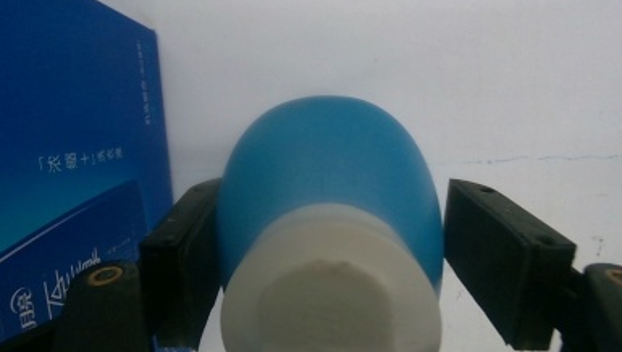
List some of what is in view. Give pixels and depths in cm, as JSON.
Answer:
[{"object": "white ribbed cap", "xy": [328, 305], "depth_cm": 6.0}, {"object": "glossy blue box", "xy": [50, 146], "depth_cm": 11.6}]

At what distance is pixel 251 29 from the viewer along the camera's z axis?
0.714 feet

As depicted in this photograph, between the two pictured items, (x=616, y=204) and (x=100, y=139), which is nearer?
(x=100, y=139)

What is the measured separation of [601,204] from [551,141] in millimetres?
57

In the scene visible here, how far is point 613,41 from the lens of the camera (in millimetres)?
216

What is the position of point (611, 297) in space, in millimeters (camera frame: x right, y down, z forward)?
(53, 22, 63)

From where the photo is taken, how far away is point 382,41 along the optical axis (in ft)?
0.712

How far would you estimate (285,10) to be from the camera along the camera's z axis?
215 mm

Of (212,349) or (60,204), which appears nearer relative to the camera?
(60,204)

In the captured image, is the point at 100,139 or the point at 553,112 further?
the point at 553,112

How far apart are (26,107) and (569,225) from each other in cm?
29.7

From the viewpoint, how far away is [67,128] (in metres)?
0.123

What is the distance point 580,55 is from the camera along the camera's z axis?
0.217 metres

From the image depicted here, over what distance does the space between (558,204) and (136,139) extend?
0.261m

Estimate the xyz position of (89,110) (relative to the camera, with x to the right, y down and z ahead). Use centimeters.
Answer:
(-8.8, -2.6, 13.7)

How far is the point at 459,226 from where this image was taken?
0.342 ft

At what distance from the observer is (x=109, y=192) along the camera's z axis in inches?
5.81
